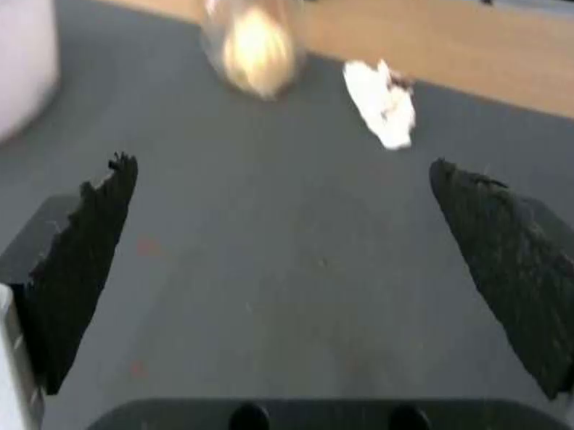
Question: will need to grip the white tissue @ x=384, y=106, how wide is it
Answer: 2.0 in

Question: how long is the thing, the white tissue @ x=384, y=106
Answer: 3.5 in

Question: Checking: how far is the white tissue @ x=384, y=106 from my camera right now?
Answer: 13.0 in

